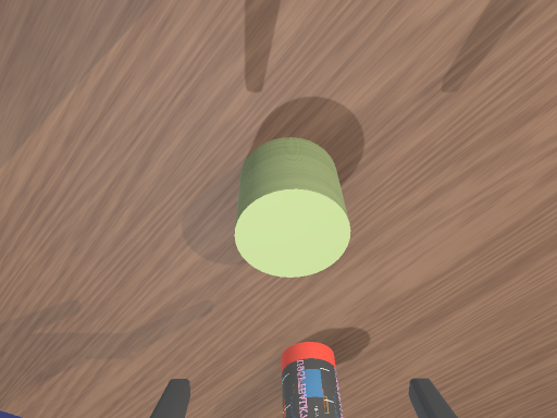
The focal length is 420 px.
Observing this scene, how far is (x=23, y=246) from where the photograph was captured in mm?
270

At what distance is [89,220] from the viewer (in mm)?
258

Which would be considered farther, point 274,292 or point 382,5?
point 274,292

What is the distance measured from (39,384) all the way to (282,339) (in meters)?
0.22

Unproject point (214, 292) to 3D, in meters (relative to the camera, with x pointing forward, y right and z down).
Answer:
(0.299, -0.045, 0.059)

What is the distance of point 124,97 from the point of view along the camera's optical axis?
211 mm

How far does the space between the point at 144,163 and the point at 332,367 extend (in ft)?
0.69

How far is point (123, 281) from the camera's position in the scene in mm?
291

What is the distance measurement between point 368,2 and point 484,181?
0.12 m

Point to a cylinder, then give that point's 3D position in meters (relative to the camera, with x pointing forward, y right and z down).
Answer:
[291,209], at (0.194, 0.006, 0.000)

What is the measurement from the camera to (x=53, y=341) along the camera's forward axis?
32.9 centimetres

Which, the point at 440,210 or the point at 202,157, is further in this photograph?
the point at 440,210

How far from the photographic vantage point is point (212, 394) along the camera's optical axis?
0.38 m

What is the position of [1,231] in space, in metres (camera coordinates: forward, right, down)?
(0.262, -0.173, 0.014)

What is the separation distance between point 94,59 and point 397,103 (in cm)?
15.1

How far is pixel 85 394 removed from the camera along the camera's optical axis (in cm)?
37.7

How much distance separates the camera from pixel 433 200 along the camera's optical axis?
0.25 metres

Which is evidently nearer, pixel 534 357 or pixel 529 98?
pixel 529 98
